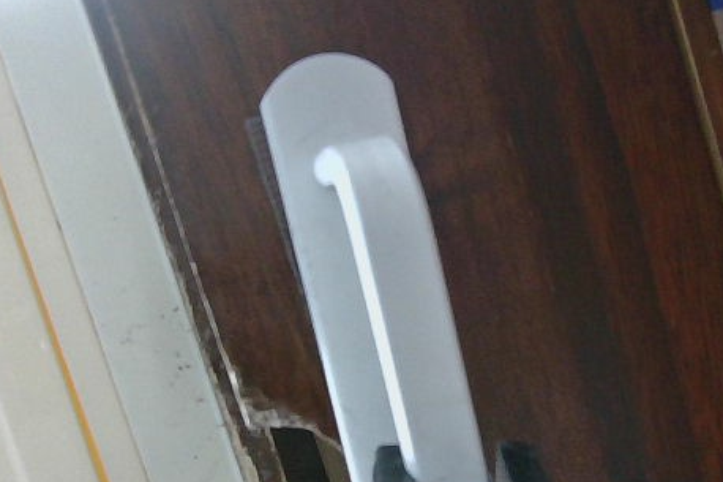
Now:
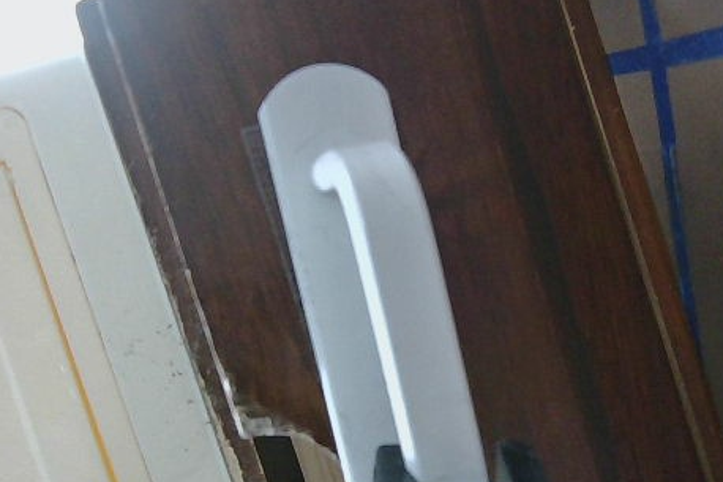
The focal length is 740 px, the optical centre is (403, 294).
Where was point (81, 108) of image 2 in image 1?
[67, 41]
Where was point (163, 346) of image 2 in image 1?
[167, 333]
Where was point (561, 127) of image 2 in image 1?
[647, 72]
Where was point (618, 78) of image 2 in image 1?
[718, 13]
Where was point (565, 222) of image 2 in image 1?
[650, 188]
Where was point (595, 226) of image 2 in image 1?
[686, 194]
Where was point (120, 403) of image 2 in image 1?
[116, 401]
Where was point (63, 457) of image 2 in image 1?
[48, 465]
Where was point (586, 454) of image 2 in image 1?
[668, 465]
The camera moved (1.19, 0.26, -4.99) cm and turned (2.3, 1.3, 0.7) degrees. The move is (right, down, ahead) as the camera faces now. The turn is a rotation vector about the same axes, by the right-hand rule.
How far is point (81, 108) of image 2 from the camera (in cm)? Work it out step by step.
Same point in image 1: (67, 41)
Lens distortion: small
Without the rotation = (67, 41) rotated by (-2.3, -1.3, -0.7) degrees = (48, 75)
Shift in x = 48 − 81 = -33 px
Pixels from centre = 48 − 403 = -355 px
Depth = (focal length × move right − pixels from centre × move ahead) / shift = (740 × 1.19 − (-355) × (-4.99)) / (-33) = (880.6 − 1771.45) / (-33) = -890.85 / (-33) = 27.0 cm
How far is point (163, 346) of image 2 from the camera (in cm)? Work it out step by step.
Same point in image 1: (167, 333)
Lens distortion: small
Without the rotation = (167, 333) rotated by (-2.3, -1.3, -0.7) degrees = (148, 366)
Shift in y = 366 − 346 = 20 px
Pixels from centre = 366 − 294 = 72 px
Depth = (focal length × move down − pixels from centre × move ahead) / shift = (740 × 0.26 − 72 × (-4.99)) / 20 = (192.4 − (-359.28)) / 20 = 551.68 / 20 = 27.6 cm
